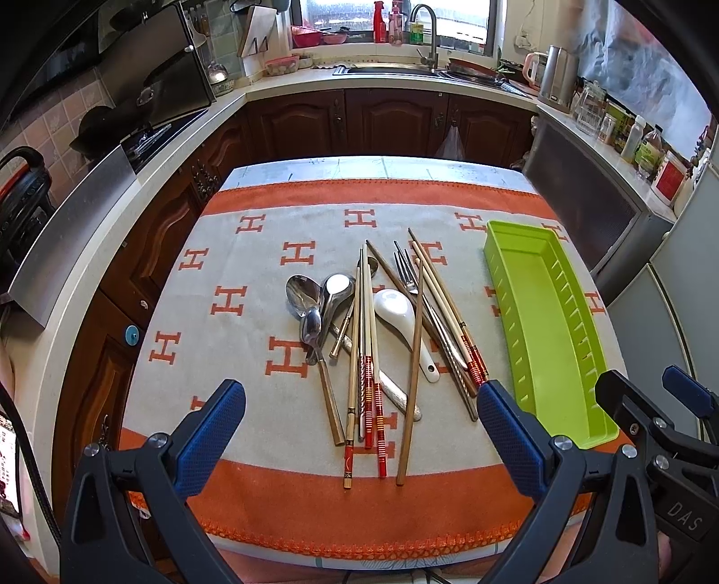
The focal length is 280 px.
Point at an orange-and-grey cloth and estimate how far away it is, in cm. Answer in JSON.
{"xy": [273, 499], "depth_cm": 20.2}
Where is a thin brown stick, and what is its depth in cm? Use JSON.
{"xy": [420, 305], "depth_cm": 30.7}
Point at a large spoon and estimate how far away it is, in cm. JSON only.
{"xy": [303, 290], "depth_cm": 30.5}
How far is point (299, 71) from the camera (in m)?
0.870
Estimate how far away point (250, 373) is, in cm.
27.4
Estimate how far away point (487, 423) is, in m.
0.096
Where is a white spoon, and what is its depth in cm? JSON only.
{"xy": [393, 307], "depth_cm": 29.7}
